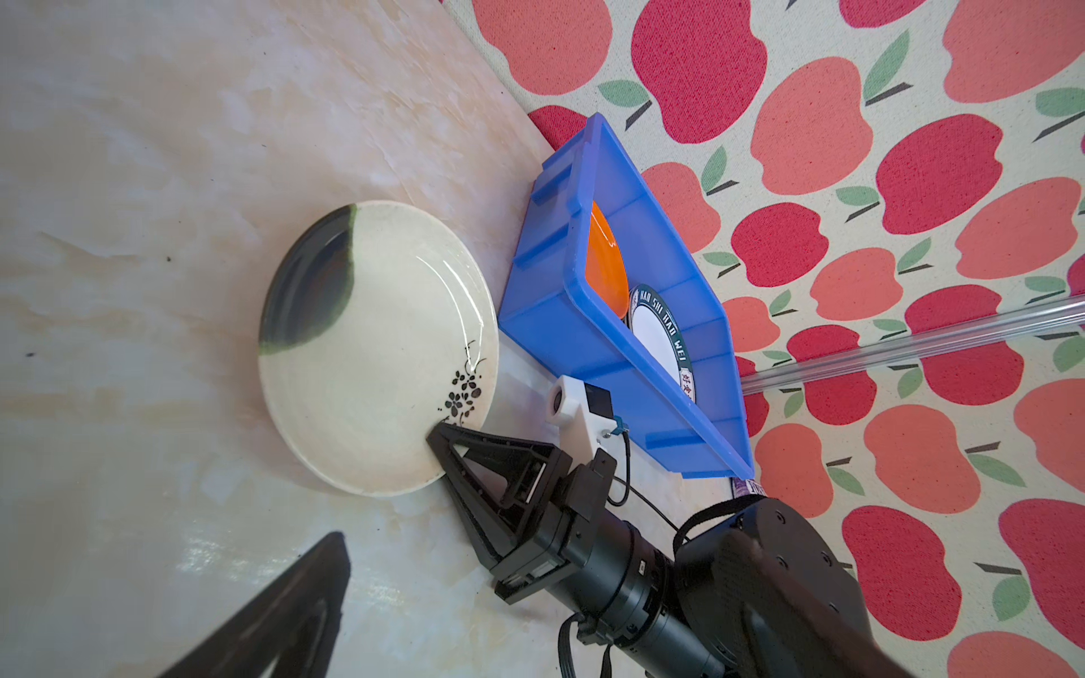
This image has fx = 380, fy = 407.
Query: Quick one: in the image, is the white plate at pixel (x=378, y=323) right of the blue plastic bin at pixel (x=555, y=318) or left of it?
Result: Left
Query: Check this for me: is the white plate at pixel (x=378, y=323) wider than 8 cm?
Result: Yep
